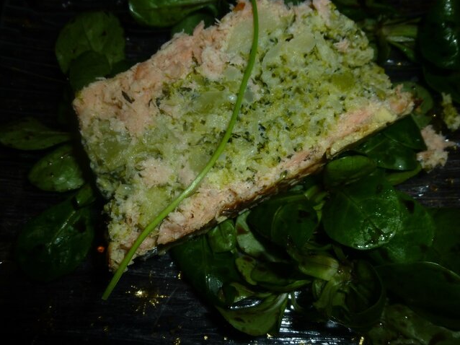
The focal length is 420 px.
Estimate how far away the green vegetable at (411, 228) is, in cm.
18.0
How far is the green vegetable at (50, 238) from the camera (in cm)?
19.0
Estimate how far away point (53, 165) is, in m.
0.198
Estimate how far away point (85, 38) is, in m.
0.224
